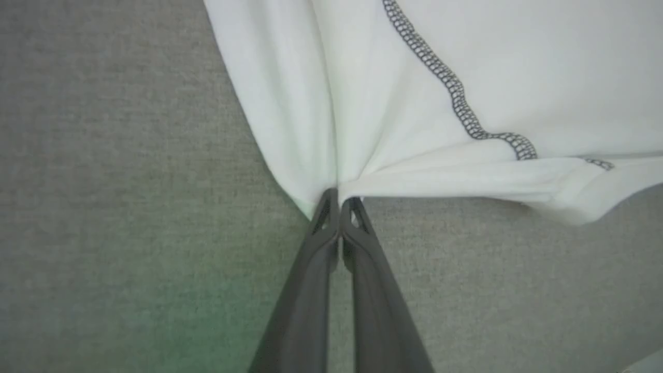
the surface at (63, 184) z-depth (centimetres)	8.1
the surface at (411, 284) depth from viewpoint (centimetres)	10.6
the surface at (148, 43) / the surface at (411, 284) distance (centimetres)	14.0
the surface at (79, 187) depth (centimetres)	8.2
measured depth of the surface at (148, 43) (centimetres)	9.1
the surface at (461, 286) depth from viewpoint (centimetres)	11.1
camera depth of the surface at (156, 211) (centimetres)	8.6
